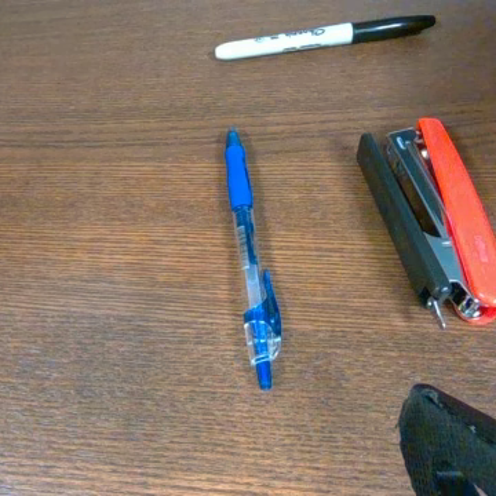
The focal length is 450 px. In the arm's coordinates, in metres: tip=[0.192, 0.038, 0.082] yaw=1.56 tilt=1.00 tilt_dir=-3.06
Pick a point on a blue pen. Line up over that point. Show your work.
Blue pen: at (262, 324)
Spot straight below the gripper: (221, 457)
Offset right in the image ≈ 0.020 m
Offset up in the image ≈ 0.051 m
Image right, in the arm's axes = (cos(yaw), sin(yaw)) = (cos(1.56), sin(1.56)) = (0.011, 1.000)
Image up, in the arm's axes = (-sin(yaw), cos(yaw)) = (-1.000, 0.011)
Move = offset right × image right + offset up × image up = 0.020 × (0.011, 1.000) + 0.051 × (-1.000, 0.011) = (-0.051, 0.021) m
New position = tip + move = (0.192, 0.038) + (-0.051, 0.021) = (0.141, 0.059) m
Length of the move = √((-0.051)² + 0.021²) = 0.055 m
Lined up before the move (within 0.02 m)? 0.055 ≥ 0.02, so no
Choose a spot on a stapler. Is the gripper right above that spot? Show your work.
Stapler: at (415, 172)
Spot straight below the gripper: (221, 457)
Offset right in the image ≈ 0.097 m
Offset up in the image ≈ 0.119 m
Image right, in the arm's axes = (cos(yaw), sin(yaw)) = (cos(1.56), sin(1.56)) = (0.011, 1.000)
Image up, in the arm's axes = (-sin(yaw), cos(yaw)) = (-1.000, 0.011)
Move = offset right × image right + offset up × image up = 0.097 × (0.011, 1.000) + 0.119 × (-1.000, 0.011) = (-0.118, 0.098) m
New position = tip + move = (0.192, 0.038) + (-0.118, 0.098) = (0.074, 0.136) m
Length of the move = √((-0.118)² + 0.098²) = 0.153 m
Lined up (within 0.02 m)? 0.153 ≥ 0.02, so no
